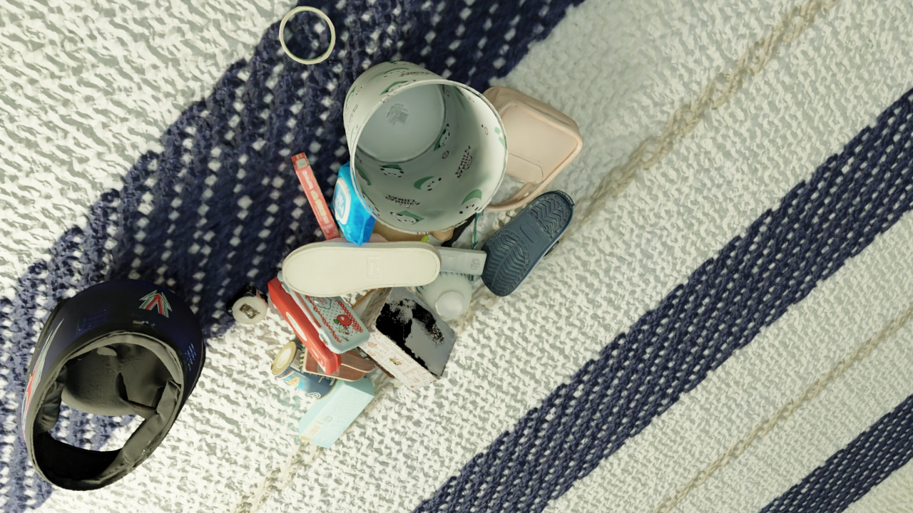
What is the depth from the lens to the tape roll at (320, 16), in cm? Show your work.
Opposite edges: (307, 6), (307, 65)
Actual size across the line of sight ≈ 9.3 cm
Size in the image = 65 − 6 = 59 px
Focal length ≈ 650 px
Distance = focal length × actual size / size in the image = 650 × 9.3 / 59 = 102.5 cm
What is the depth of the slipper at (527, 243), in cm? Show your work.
Opposite edges: (566, 193), (484, 284)
Actual size across the line of sight ≈ 23.9 cm
Size in the image = √((566 − 484)² + (284 − 193)²) = 122 px
Distance = focal length × actual size / size in the image = 650 × 23.9 / 122 = 127.3 cm
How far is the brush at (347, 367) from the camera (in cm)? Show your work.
Opposite edges: (302, 365), (375, 366)
Actual size across the line of sight ≈ 13.9 cm
Size in the image = √((375 − 302)² + (366 − 365)²) = 73 px
Distance = focal length × actual size / size in the image = 650 × 13.9 / 73 = 123.8 cm
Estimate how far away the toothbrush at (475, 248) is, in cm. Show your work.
Opposite edges: (476, 213), (475, 280)
Actual size across the line of sight ≈ 13.1 cm
Size in the image = √((476 − 475)² + (280 − 213)²) = 67 px
Distance = focal length × actual size / size in the image = 650 × 13.1 / 67 = 127.1 cm
